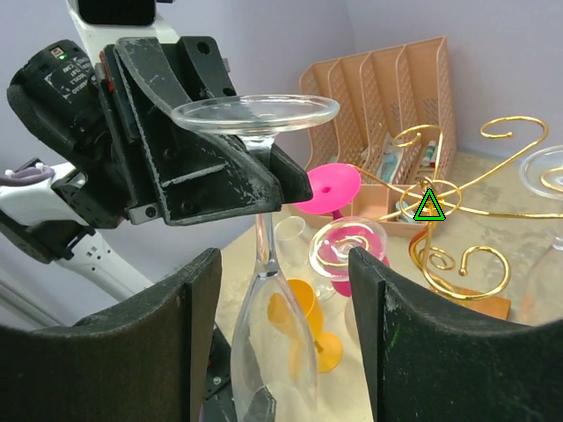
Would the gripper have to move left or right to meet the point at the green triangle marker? In this image, the point at the green triangle marker sits on the gripper's right.
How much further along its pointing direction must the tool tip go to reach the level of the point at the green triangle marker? The along-axis distance from the fingertips to the point at the green triangle marker works out to 0.132m.
